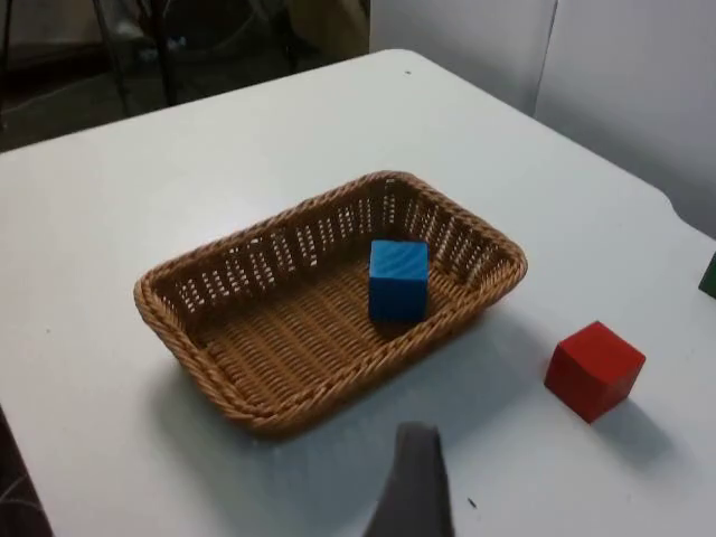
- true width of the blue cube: 0.049 m.
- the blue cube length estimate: 0.073 m.
